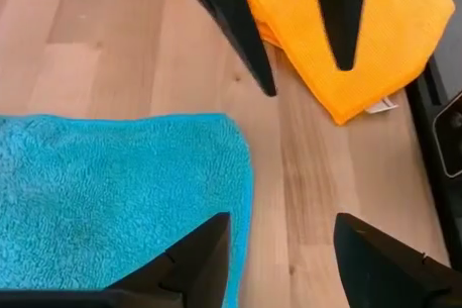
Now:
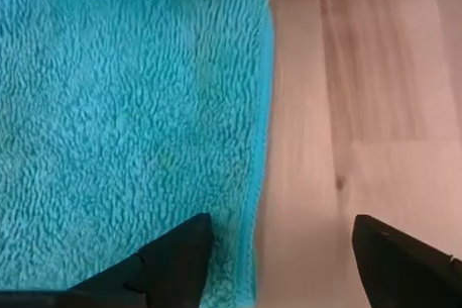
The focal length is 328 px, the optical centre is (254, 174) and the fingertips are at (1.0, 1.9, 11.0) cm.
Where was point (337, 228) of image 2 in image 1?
[290, 301]
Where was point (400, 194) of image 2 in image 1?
[329, 279]
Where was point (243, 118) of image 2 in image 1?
[233, 228]
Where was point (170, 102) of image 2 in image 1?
[190, 218]
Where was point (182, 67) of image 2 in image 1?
[197, 196]
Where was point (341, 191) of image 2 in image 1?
[292, 276]
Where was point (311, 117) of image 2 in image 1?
[274, 229]
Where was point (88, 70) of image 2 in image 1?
[139, 196]
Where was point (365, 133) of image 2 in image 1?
[307, 239]
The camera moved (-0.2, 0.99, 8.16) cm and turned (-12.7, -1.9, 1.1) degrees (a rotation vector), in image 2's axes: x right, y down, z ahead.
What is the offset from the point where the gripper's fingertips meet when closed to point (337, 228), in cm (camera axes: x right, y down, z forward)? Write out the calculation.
Same point in image 1: (290, 301)
Lens distortion: small
Without the rotation = (290, 301) rotated by (12.7, 1.9, -1.1) degrees = (300, 222)
Parallax in x = 300 - 337 = -37 px
Pixels from centre = 300 - 254 = 46 px
Depth = (focal length · move right - pixels from centre · move ahead) / parallax = (328 · (-0.2) - 46 · 8.16) / (-37) = (-65.6 - 375.36) / (-37) = -440.96 / (-37) = 11.9 cm
Right of the camera = (x - centre x) · depth / focal length = (337 - 254) · 11.9 / 328 = 3.0 cm
Down from the camera = (y - centre y) · depth / focal length = (228 - 174) · 11.9 / 328 = 2.0 cm
Offset = (right, down, depth) - fingertips = (3.0, 2.0, 11.9) - (1.0, 1.9, 11.0) = (2.0, 0.1, 0.9) cm
Between the fingers? maybe
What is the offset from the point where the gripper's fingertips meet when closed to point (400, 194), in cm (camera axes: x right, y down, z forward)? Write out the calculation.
Same point in image 1: (329, 279)
Lens distortion: small
Without the rotation = (329, 279) rotated by (12.7, 1.9, -1.1) degrees = (338, 202)
Parallax in x = 338 - 400 = -62 px
Pixels from centre = 338 - 254 = 84 px
Depth = (focal length · move right - pixels from centre · move ahead) / parallax = (328 · (-0.2) - 84 · 8.16) / (-62) = (-65.6 - 685.44) / (-62) = -751.04 / (-62) = 12.1 cm
Right of the camera = (x - centre x) · depth / focal length = (400 - 254) · 12.1 / 328 = 5.4 cm
Down from the camera = (y - centre y) · depth / focal length = (194 - 174) · 12.1 / 328 = 0.7 cm
Offset = (right, down, depth) - fingertips = (5.4, 0.7, 12.1) - (1.0, 1.9, 11.0) = (4.4, -1.2, 1.1) cm
Between the fingers? maybe
